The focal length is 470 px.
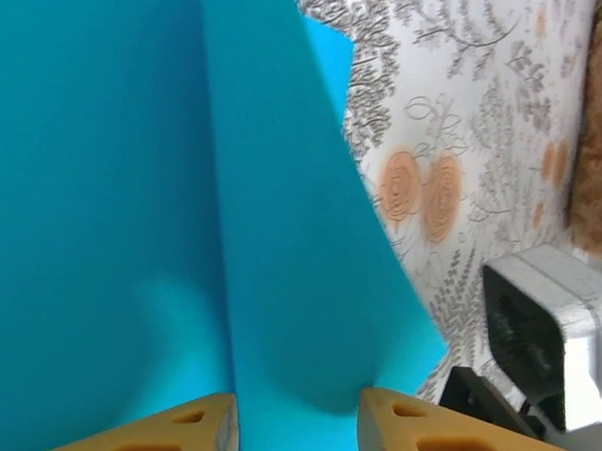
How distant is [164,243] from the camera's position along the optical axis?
93 millimetres

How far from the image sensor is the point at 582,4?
1.088 feet

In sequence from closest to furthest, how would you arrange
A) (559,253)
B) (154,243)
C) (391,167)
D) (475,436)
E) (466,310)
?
1. (475,436)
2. (154,243)
3. (559,253)
4. (391,167)
5. (466,310)

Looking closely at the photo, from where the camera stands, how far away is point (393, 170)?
171 mm

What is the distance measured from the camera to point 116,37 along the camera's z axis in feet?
0.265

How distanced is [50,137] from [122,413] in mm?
56

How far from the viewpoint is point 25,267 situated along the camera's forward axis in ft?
0.251

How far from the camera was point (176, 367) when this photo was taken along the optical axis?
0.100 metres

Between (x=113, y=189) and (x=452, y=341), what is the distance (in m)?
0.216

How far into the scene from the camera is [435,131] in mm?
191

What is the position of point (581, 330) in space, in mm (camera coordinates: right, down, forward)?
(71, 27, 118)

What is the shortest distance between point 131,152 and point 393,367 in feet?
0.225

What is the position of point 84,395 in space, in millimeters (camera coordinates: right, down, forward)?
(-41, 33, 87)

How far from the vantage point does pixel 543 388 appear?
137 mm

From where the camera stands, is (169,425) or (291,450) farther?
(291,450)

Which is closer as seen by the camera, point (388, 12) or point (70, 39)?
point (70, 39)

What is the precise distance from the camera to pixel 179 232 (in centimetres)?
9.5

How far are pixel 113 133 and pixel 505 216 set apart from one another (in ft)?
0.834

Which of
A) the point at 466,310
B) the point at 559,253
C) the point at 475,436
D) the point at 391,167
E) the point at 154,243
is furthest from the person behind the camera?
the point at 466,310

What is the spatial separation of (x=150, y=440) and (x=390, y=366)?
0.051m

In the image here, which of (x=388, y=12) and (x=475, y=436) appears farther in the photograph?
(x=388, y=12)

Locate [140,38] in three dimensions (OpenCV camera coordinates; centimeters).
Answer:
(-2.9, -3.4, 8.4)
